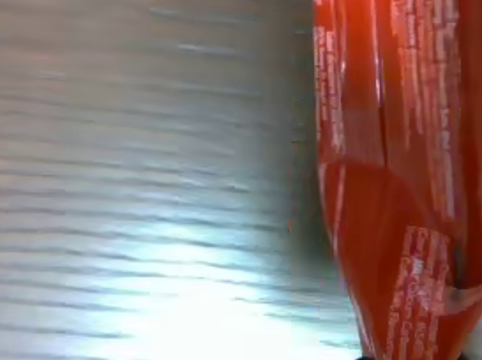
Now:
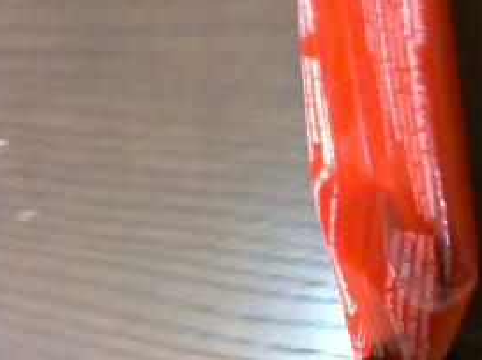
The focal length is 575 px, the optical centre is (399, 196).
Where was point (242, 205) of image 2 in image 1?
[101, 227]
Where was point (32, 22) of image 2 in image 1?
out of view
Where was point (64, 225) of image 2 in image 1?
out of view
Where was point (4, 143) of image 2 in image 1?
out of view
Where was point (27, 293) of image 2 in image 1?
out of view
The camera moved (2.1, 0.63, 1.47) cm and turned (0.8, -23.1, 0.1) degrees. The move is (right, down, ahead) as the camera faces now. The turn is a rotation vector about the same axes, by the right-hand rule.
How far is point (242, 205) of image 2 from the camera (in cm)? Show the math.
Match in image 1: (101, 227)
Lens distortion: small
With the camera's turn undone = (101, 227) rotated by (-0.8, 23.1, -0.1) degrees = (356, 232)
Disparity in x = 356 − 242 = 114 px
Pixels from centre = 356 − 399 = -43 px
Depth = (focal length × move right − pixels from centre × move ahead) ÷ disparity = (575 × 2.1 − (-43) × 1.47) ÷ 114 = (1207.5 − (-63.21)) ÷ 114 = 1270.71 ÷ 114 = 11.1 cm
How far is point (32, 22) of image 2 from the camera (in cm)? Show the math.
Match in image 1: out of view, so can't triangulate
Estimated depth ≈ 12.4 cm
